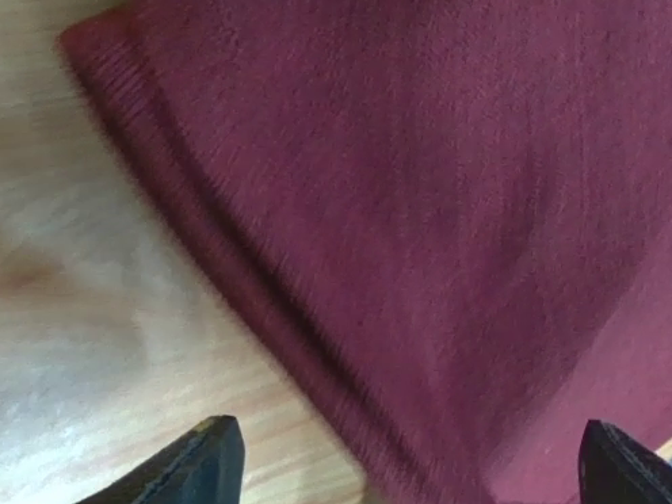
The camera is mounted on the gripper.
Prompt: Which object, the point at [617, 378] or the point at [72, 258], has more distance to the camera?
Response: point at [617, 378]

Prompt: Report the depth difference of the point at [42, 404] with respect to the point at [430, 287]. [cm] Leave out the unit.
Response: -4.1

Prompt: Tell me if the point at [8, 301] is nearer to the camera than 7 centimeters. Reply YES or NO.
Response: NO

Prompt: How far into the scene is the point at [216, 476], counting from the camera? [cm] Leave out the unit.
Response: 12.4

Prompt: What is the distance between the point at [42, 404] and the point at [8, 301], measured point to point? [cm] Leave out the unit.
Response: 2.2

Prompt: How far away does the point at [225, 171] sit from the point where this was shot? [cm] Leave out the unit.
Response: 14.3

